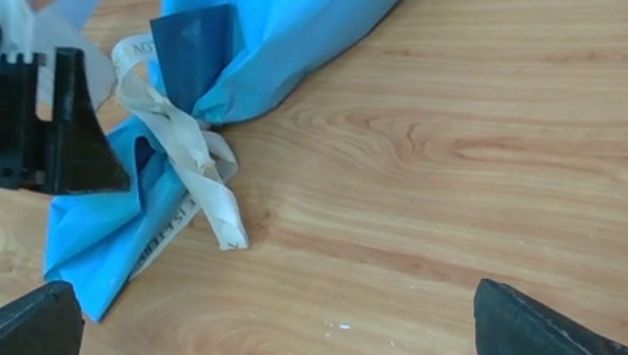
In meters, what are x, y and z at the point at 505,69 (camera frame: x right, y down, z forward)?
(0.140, -0.079, 0.503)

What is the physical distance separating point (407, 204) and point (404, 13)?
0.188 meters

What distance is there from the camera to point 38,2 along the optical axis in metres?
0.437

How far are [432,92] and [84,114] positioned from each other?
0.847ft

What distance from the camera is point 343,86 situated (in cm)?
57.2

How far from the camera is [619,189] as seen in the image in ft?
1.368

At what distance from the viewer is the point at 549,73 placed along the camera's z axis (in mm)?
482

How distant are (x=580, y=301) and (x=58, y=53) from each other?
361 mm

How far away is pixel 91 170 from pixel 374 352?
235 mm

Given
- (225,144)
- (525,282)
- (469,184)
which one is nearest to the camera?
(525,282)

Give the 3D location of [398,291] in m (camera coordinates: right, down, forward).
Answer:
(0.056, 0.078, 0.452)

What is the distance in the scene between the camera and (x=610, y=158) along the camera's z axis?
1.411ft

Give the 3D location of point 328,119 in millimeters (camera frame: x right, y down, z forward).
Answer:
(11, -48, 563)

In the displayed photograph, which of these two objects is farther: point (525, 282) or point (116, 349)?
point (116, 349)

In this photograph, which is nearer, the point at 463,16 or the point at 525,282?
the point at 525,282

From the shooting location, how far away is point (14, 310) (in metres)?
0.117

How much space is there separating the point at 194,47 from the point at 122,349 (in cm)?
26.2

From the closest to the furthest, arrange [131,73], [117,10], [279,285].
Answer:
[279,285]
[131,73]
[117,10]

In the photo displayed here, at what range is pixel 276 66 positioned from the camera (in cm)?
55.8

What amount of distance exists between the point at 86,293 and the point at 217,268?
0.127 metres

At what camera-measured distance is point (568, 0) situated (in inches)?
19.97

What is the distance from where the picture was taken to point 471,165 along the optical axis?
1.555 feet
